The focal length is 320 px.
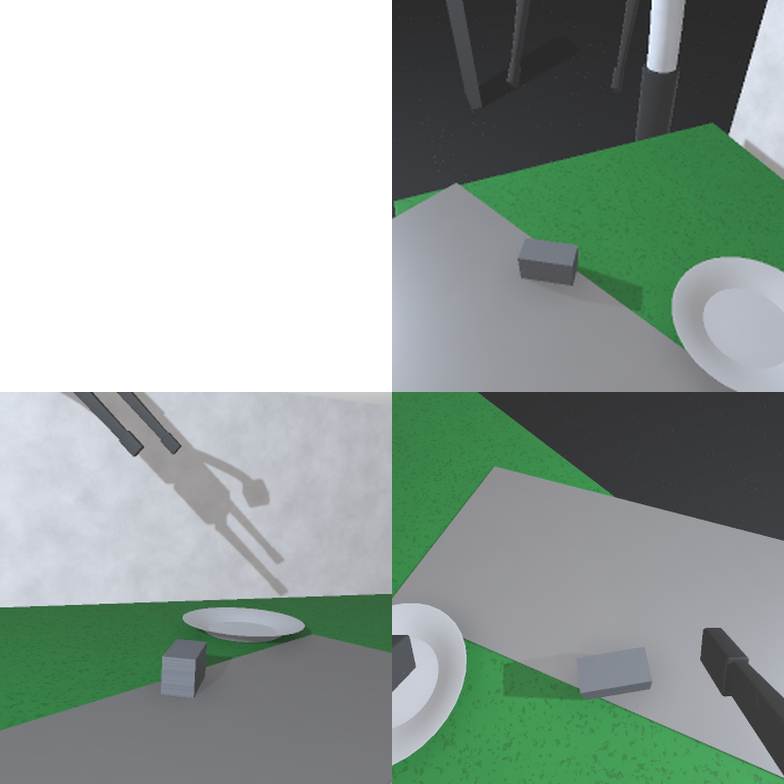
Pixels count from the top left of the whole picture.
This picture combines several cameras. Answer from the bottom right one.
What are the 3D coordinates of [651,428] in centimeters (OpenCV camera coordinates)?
(34.5, -87.7, 175.6)

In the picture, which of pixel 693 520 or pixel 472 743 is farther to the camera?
pixel 693 520

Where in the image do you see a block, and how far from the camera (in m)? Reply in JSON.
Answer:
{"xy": [613, 673], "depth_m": 0.319}

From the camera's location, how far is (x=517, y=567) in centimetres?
44.3

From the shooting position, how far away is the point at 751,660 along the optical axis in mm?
347

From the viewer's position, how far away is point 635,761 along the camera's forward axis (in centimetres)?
31.9

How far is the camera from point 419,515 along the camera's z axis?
51.3 cm

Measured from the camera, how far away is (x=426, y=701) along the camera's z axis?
14.47 inches

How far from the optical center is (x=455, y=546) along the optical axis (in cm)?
47.3

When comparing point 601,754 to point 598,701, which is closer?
point 601,754

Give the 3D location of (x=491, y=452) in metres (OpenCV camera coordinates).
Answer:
(-0.167, -0.235, 0.565)

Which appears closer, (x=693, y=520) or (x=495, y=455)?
(x=693, y=520)

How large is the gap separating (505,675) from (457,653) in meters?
0.06

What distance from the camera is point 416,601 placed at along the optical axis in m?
0.44

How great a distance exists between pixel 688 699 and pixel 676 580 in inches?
5.70

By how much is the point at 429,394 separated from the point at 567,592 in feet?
1.86

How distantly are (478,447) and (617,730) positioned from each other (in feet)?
1.69

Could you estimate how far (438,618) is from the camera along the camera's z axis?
0.40 m

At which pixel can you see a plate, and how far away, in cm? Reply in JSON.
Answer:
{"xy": [414, 696], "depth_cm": 37.2}
